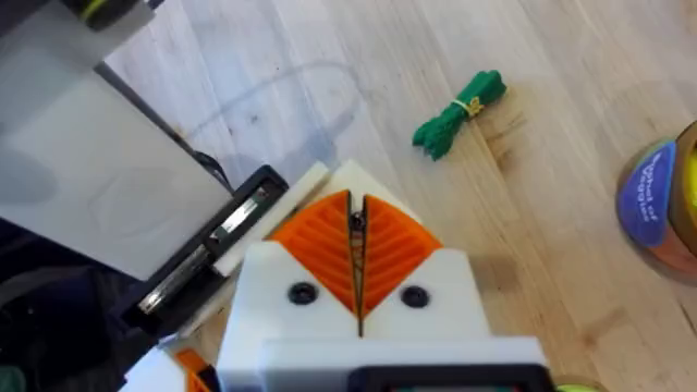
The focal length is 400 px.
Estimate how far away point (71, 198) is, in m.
0.149
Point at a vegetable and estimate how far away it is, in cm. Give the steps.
Position in the image: (457, 113)
Opposite edges: (422, 151), (498, 71)
Apparent span = √((498 - 422)² + (151 - 71)²) = 110 px
Actual span ≈ 10.0 cm
Distance from the camera = focal length × actual span / apparent span = 400 × 10.0 / 110 = 36.4 cm
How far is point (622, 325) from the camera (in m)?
0.344
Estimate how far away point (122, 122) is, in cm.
15.0
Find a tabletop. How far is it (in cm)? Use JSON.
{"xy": [545, 229], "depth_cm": 36.2}
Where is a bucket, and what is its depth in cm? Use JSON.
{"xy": [664, 207], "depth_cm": 28.6}
